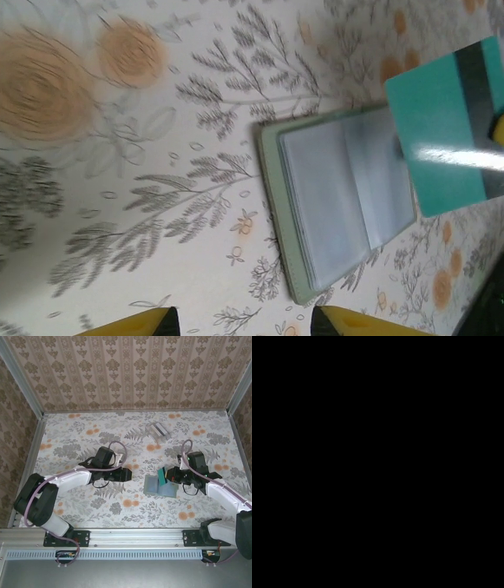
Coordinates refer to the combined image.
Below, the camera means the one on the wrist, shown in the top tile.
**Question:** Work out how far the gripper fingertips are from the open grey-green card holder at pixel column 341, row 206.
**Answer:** Approximately 13.9 cm

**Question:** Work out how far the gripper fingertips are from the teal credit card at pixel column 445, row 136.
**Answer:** Approximately 15.2 cm

